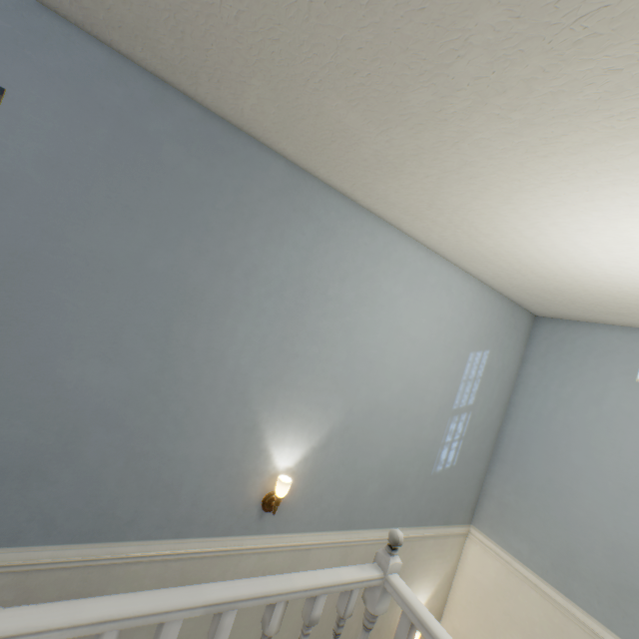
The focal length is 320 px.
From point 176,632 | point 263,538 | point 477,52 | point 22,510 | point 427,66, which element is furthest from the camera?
point 263,538

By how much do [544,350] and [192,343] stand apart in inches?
139

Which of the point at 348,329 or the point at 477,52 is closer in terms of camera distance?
the point at 477,52

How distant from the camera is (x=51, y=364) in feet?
5.07

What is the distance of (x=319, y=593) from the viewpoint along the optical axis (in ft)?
3.30

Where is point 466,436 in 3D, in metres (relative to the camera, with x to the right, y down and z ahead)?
(1.51, 1.20, 3.28)

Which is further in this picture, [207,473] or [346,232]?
[346,232]

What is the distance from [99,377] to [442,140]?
200cm

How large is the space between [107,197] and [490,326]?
3.30 m

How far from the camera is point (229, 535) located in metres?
2.12

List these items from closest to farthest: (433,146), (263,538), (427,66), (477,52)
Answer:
(477,52) < (427,66) < (433,146) < (263,538)

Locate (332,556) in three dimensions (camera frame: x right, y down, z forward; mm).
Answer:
(110, 1928, 2598)

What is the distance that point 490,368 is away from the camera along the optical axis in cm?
332

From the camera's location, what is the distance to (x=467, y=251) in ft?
8.02

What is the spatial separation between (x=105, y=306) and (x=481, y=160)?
1923 millimetres

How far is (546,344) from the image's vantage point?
11.3 ft

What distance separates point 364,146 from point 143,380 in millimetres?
1698

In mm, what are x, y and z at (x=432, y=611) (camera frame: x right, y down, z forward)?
(1203, 3101, 3393)

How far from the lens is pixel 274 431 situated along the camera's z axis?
2.18m

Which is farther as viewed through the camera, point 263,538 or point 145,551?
point 263,538

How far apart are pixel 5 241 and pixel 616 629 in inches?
185

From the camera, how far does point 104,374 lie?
166cm

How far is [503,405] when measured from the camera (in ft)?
11.6
